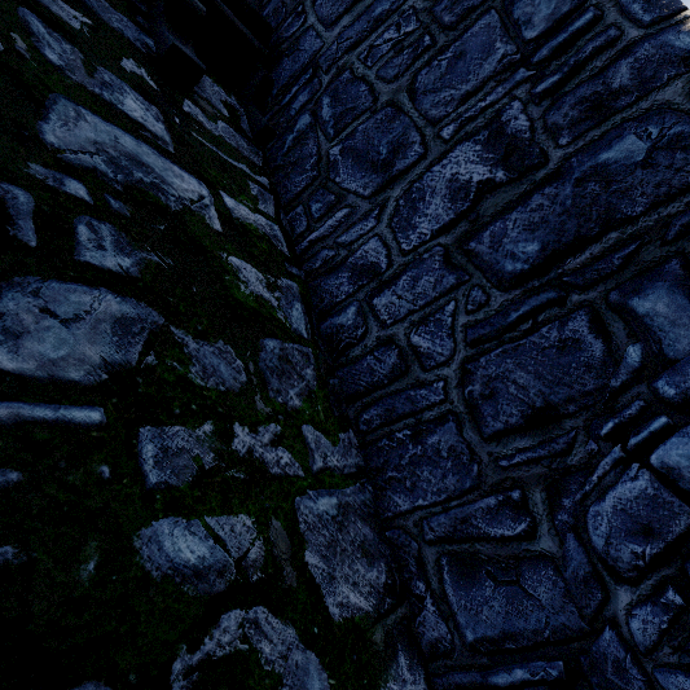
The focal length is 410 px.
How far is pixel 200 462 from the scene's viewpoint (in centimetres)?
185

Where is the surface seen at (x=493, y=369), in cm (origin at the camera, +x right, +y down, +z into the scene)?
(91, 16, 256)

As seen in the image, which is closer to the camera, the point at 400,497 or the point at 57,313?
the point at 57,313

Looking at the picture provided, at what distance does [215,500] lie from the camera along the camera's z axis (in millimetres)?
1811

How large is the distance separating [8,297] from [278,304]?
5.61 feet

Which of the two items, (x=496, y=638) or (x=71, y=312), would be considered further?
(x=496, y=638)

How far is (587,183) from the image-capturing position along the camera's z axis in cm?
249

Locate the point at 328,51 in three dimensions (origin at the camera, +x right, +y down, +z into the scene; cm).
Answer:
(-16, -272, 406)

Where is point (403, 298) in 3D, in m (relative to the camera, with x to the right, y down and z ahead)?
(0.42, -0.32, 3.03)

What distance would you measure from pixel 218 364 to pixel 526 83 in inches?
105

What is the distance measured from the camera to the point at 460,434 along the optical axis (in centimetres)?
259

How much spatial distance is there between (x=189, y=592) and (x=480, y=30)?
12.8 feet

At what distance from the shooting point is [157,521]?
1.56m

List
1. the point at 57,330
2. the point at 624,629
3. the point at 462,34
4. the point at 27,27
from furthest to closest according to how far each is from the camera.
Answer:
1. the point at 462,34
2. the point at 27,27
3. the point at 624,629
4. the point at 57,330

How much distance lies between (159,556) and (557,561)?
1975mm

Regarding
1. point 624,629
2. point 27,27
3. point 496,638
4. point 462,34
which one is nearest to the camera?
point 624,629

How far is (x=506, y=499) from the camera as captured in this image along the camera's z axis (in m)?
2.36

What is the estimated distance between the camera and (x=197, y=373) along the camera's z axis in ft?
6.91

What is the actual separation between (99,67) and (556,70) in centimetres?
290

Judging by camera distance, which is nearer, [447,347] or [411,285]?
[447,347]

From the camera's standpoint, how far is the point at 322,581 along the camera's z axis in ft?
6.79

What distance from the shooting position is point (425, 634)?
8.01 ft

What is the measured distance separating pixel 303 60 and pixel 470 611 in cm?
487
